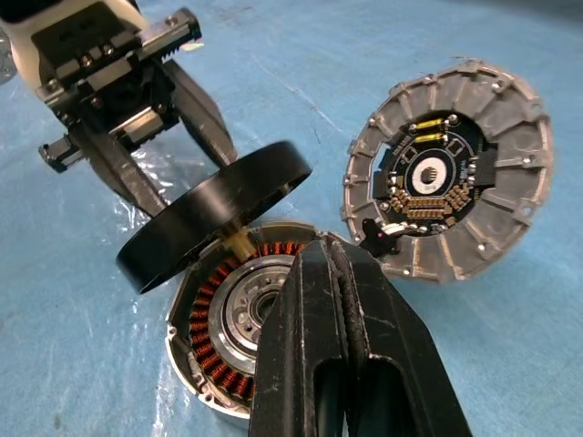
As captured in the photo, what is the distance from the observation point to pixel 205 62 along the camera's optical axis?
386 mm

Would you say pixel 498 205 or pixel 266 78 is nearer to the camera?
pixel 498 205

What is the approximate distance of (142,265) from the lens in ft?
0.398

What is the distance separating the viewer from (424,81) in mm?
157

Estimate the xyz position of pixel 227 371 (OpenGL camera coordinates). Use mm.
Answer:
(-26, -65, -155)

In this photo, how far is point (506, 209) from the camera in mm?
124

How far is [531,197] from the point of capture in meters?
0.119

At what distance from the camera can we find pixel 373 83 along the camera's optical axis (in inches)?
12.71

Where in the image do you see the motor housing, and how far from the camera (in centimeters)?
(228, 327), 16.4 centimeters

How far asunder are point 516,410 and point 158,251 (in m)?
0.162

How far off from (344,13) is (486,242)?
0.389 meters

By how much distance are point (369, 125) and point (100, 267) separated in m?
0.183

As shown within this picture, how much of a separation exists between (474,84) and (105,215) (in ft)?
0.785

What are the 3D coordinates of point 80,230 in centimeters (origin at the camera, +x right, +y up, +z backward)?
(-14.5, -0.7, -24.9)

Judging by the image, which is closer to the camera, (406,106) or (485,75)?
(485,75)

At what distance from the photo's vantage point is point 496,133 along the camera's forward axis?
0.131 metres

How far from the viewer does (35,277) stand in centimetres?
22.7

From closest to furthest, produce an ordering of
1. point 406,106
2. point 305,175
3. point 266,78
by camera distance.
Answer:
point 305,175 → point 406,106 → point 266,78
